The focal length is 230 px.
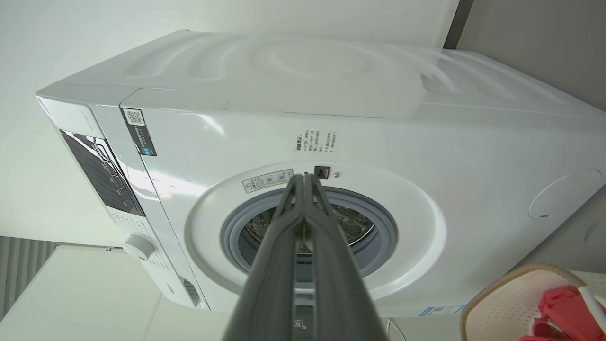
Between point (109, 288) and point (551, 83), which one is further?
point (109, 288)

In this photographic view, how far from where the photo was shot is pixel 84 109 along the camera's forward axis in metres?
0.26

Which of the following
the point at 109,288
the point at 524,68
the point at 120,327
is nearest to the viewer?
the point at 524,68

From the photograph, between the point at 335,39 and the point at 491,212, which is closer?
the point at 491,212

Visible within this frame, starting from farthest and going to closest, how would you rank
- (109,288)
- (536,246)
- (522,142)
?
(109,288), (536,246), (522,142)

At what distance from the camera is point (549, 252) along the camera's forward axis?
17.01 inches

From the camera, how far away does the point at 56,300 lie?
1.12 meters

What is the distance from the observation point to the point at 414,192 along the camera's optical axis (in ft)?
1.19

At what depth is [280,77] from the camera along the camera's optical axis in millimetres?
362

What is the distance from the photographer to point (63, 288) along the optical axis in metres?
1.17

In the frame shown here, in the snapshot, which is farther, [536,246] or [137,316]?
[137,316]

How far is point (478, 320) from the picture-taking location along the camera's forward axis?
1.534ft

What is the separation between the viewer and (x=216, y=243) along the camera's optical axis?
454 mm

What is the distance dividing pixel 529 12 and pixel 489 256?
1.822 feet

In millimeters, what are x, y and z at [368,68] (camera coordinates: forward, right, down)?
(443, 127, -189)

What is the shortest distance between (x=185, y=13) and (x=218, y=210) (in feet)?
2.17

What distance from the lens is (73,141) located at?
302 millimetres

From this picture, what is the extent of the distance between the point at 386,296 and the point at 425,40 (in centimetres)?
77.9

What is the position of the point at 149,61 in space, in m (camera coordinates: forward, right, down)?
(0.375, -0.248, -0.173)

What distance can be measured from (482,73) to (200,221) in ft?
2.10

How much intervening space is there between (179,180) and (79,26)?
2.635 feet

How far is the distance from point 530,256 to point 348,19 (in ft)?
2.53

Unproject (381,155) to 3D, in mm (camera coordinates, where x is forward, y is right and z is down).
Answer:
(299, 102, -16)
